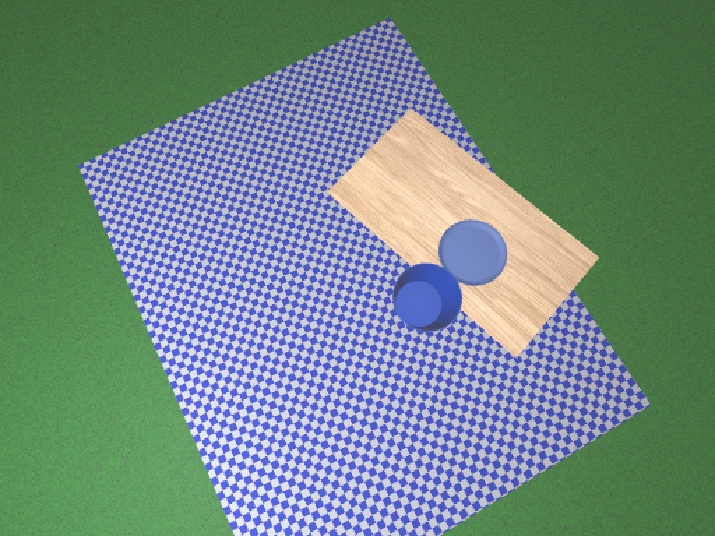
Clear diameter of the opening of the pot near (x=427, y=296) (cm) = 14
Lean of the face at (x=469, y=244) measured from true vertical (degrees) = 90
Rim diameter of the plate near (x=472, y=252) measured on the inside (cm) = 16
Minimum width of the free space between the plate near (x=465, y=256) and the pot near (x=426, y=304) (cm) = 4
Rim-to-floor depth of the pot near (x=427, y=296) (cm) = 13
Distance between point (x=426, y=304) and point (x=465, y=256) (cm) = 16
